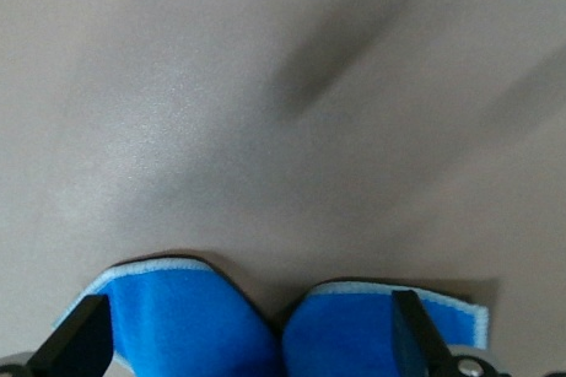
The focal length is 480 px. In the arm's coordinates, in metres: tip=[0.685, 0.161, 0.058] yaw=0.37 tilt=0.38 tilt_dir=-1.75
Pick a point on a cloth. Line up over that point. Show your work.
Cloth: at (258, 345)
Spot straight below the gripper: (288, 197)
Gap right in the image ≈ -0.013 m
Gap up in the image ≈ -0.080 m
Image right, in the arm's axes = (cos(yaw), sin(yaw)) = (cos(0.37), sin(0.37)) = (0.932, 0.362)
Image up, in the arm's axes = (-sin(yaw), cos(yaw)) = (-0.362, 0.932)
Move = gap right × image right + gap up × image up = -0.013 × (0.932, 0.362) + (-0.080) × (-0.362, 0.932) = (0.017, -0.079) m
Target = tip + move = (0.685, 0.161) + (0.017, -0.079) = (0.702, 0.082) m
Length of the move = √(0.017² + (-0.079)²) = 0.081 m
Lined up before moving (within 0.02 m)? 0.081 ≥ 0.02, so no
